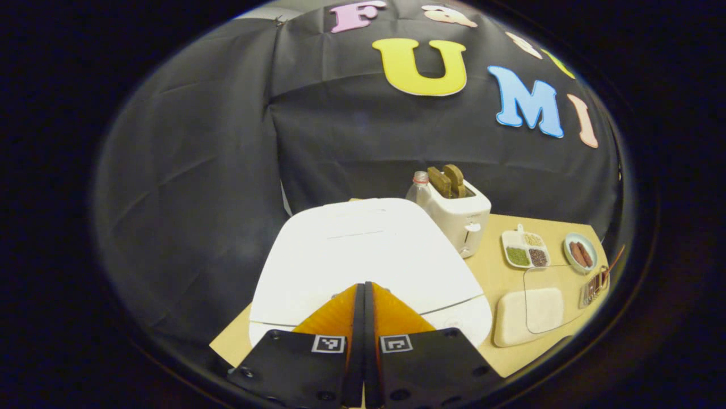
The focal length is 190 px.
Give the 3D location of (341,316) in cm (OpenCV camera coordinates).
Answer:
(-1.4, 7.8, 9.4)

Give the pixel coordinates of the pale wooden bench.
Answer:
[493, 266]

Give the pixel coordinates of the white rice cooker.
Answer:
(363, 256)

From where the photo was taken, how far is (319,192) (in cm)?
88.7

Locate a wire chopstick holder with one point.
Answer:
(594,287)

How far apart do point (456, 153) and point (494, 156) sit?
0.176 metres

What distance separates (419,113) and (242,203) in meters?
0.851

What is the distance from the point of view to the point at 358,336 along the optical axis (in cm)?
7.2

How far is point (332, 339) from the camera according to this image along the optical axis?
0.211 feet

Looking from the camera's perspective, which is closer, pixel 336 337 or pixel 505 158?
pixel 336 337

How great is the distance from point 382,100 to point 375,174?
0.357 metres

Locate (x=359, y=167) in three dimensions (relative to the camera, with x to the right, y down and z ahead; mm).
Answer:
(-16, -192, 758)

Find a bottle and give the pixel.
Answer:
[419,190]

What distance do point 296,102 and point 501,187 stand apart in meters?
1.018

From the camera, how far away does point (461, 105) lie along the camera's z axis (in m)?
0.505

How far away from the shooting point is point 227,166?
586 millimetres

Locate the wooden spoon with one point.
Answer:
(613, 262)

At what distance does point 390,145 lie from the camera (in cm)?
67.2

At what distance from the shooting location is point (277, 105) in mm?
681

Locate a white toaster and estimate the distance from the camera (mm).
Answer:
(460,213), 364 mm

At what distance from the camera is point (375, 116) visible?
2.053ft

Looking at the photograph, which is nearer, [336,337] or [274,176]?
[336,337]

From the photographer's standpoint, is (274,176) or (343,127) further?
(274,176)
